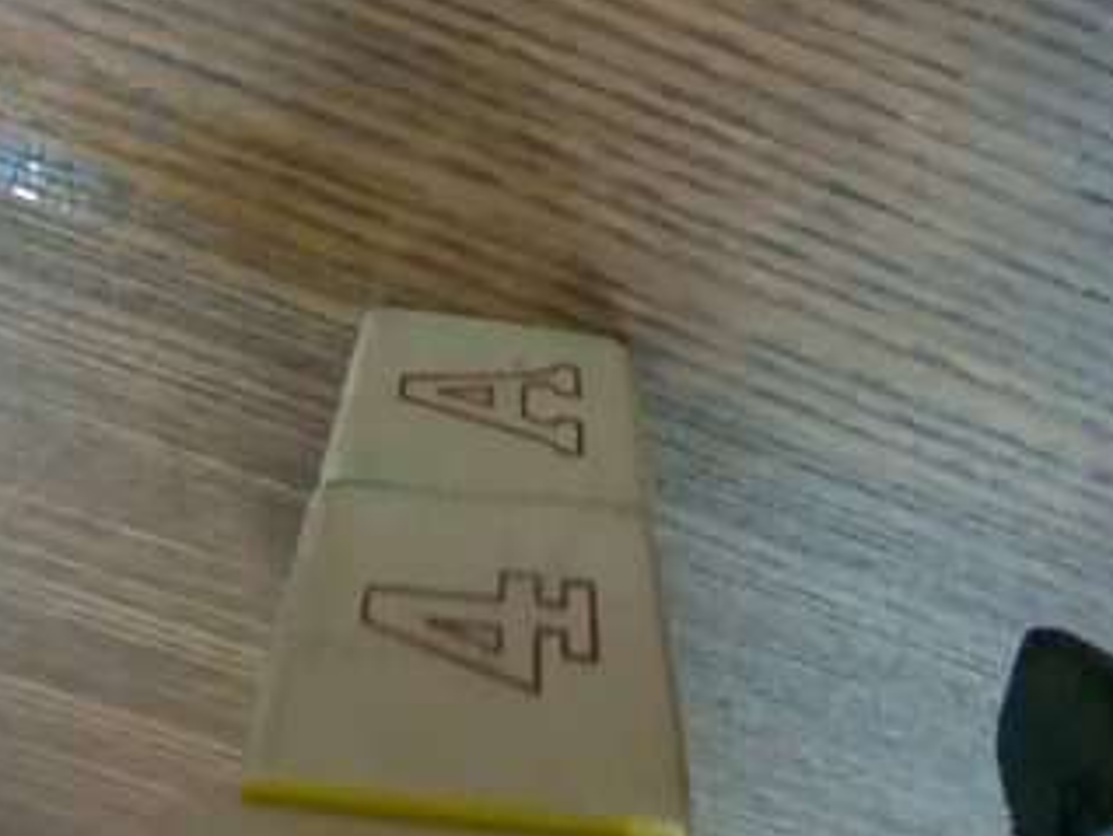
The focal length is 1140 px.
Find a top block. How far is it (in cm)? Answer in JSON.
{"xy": [484, 404], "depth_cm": 11.1}
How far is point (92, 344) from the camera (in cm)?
13.0
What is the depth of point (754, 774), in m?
0.156
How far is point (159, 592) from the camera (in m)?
0.148
